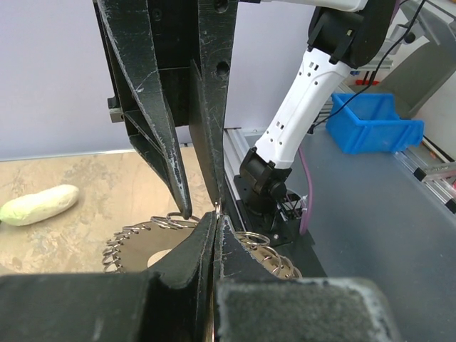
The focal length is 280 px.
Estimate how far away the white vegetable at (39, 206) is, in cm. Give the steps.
Physical size ≈ 4.9 cm
Edge pixels: (35, 194), (44, 219)
Size in the image = √((44 − 35)² + (219 − 194)²) = 27 px
Distance from the camera = focal length × physical size / size in the image = 280 × 4.9 / 27 = 50.8 cm
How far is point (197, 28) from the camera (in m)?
0.144
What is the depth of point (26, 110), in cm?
62.1
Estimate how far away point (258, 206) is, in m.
0.574
